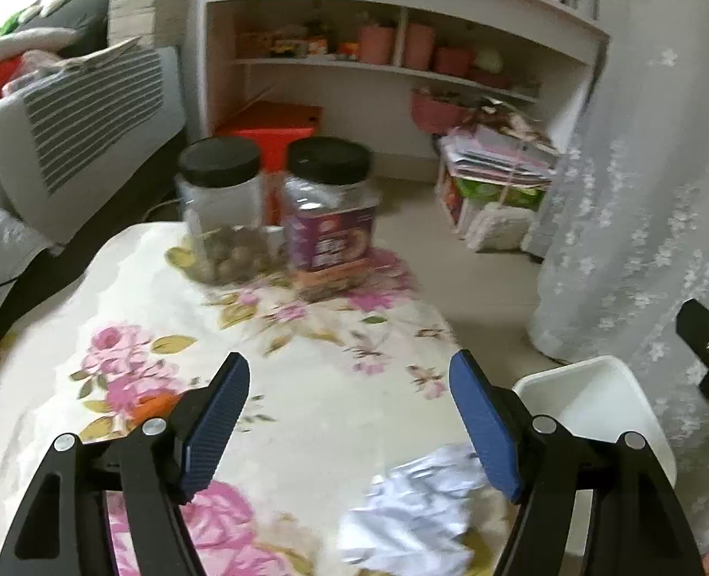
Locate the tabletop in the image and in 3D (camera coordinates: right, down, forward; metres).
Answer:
(313, 403), at (-0.038, 0.108, 0.301)

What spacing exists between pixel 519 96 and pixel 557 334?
749 millimetres

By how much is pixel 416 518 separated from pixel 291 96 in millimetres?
1173

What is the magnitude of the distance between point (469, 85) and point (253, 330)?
1.051m

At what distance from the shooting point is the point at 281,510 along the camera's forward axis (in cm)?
22.5

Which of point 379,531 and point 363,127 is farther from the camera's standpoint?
point 363,127

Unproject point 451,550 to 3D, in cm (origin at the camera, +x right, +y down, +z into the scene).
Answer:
(6.3, 17.3, 16.6)

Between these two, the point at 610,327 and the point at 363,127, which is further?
the point at 363,127

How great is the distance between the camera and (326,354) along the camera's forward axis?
340 millimetres

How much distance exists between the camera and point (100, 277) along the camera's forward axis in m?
0.377

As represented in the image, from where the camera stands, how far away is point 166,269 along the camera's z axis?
394 millimetres

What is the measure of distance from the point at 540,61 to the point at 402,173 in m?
0.669

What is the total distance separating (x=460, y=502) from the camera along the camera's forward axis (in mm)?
205

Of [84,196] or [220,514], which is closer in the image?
[220,514]

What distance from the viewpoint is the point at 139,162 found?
72.1 centimetres

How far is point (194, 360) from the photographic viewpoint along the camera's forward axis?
31.4cm

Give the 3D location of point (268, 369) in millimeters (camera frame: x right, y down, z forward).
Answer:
(-84, 80, 320)

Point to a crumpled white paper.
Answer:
(412, 519)

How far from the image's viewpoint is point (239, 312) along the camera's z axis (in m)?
0.364
